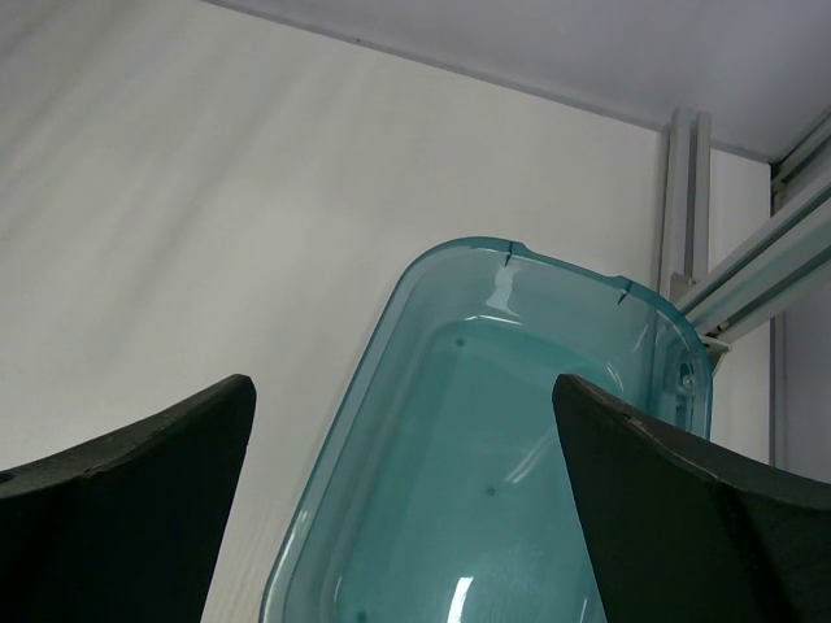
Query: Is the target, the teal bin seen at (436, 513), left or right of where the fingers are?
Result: The teal bin seen at (436, 513)? right.
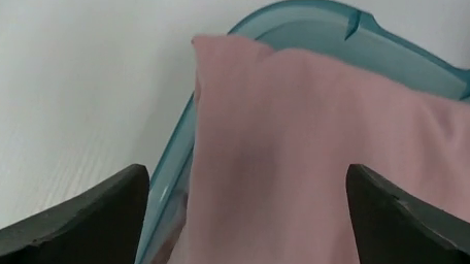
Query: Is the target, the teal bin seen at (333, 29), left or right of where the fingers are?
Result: The teal bin seen at (333, 29)? right.
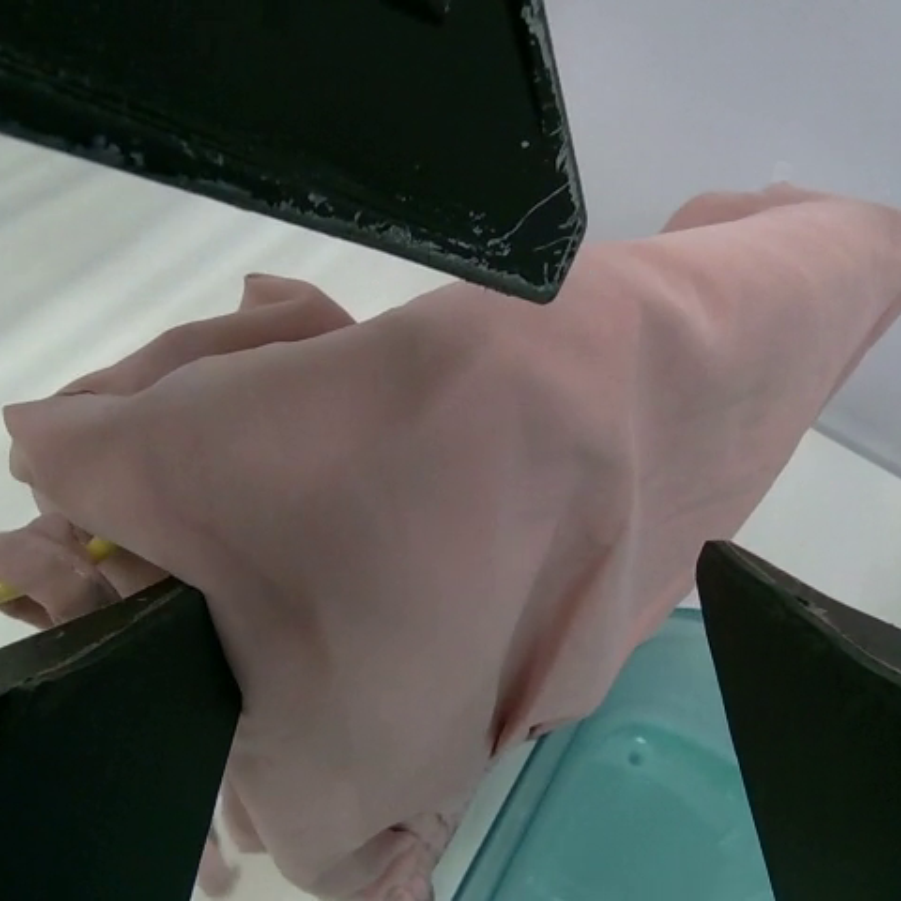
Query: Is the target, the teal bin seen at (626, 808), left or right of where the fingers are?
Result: The teal bin seen at (626, 808)? right.
